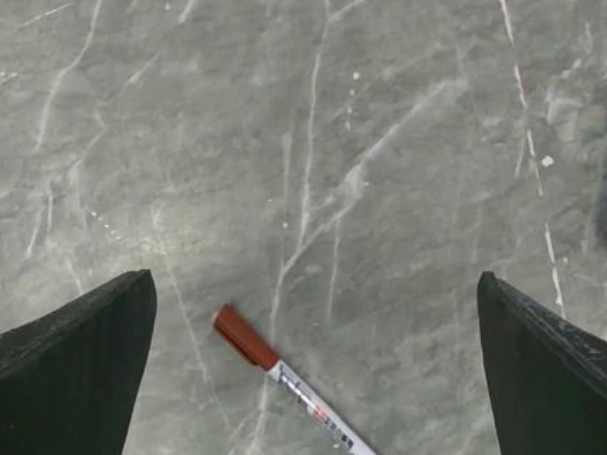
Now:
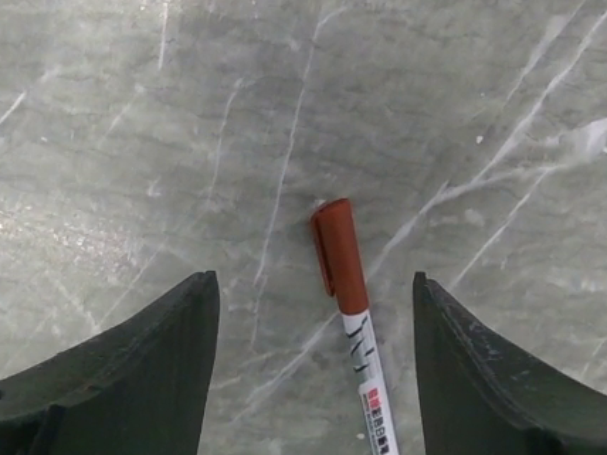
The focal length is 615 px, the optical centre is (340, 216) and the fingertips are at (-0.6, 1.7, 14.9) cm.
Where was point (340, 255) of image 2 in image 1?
[246, 340]
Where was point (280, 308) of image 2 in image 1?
[230, 391]
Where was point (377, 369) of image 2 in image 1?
[311, 393]
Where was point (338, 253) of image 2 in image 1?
[243, 339]
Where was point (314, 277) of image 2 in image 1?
[239, 360]
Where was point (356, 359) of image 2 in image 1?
[295, 394]
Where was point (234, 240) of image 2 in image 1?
[178, 365]
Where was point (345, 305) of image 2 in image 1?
[267, 367]
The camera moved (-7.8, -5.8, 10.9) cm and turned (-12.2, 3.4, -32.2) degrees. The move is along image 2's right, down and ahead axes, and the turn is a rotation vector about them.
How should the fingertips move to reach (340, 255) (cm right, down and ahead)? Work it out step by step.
Match in image 1: (246, 340)
Lens distortion: small
Corrected for the turn = (246, 340) rotated by (12.2, -3.4, 32.2) degrees = (195, 136)
Parallax in x = 195 - 340 = -145 px
Pixels from centre = 195 - 340 = -145 px
Depth = (focal length * move right - pixels from centre * move ahead) / parallax = (615 * (-7.8) - (-145) * 10.9) / (-145) = (-4797 - (-1580.5)) / (-145) = -3216.5 / (-145) = 22.2 cm
Right of the camera = (x - centre x) * depth / focal length = (340 - 340) * 22.2 / 615 = 0.0 cm
Down from the camera = (y - centre y) * depth / focal length = (255 - 216) * 22.2 / 615 = 1.4 cm
From the fingertips = (right, down, depth) - fingertips = (0.0, 1.4, 22.2) - (-0.6, 1.7, 14.9) = (0.6, -0.3, 7.3) cm
Between the fingers? no
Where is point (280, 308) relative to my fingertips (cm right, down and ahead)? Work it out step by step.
Match in image 1: (230, 391)
Lens distortion: small
Corrected for the turn = (230, 391) rotated by (12.2, -3.4, 32.2) degrees = (156, 170)
Parallax in y = 170 - 308 = -138 px
Pixels from centre = 170 - 216 = -46 px
Depth = (focal length * move down - pixels from centre * move ahead) / parallax = (615 * (-5.8) - (-46) * 10.9) / (-138) = (-3567 - (-501.4)) / (-138) = -3065.6 / (-138) = 22.2 cm
Right of the camera = (x - centre x) * depth / focal length = (280 - 340) * 22.2 / 615 = -2.2 cm
Down from the camera = (y - centre y) * depth / focal length = (308 - 216) * 22.2 / 615 = 3.3 cm
From the fingertips = (right, down, depth) - fingertips = (-2.2, 3.3, 22.2) - (-0.6, 1.7, 14.9) = (-1.6, 1.6, 7.3) cm
Between the fingers? no
